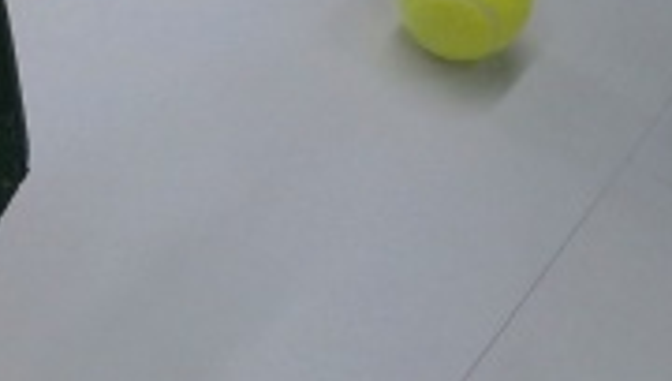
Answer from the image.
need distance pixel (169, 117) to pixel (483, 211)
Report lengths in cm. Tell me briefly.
Roughly 14.7 centimetres in a straight line.

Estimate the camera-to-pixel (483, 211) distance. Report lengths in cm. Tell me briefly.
36.0 centimetres or so.

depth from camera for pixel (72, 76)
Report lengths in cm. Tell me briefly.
I'd say 37.8 centimetres.

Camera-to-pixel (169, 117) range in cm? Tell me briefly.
Depth: 36.9 centimetres.

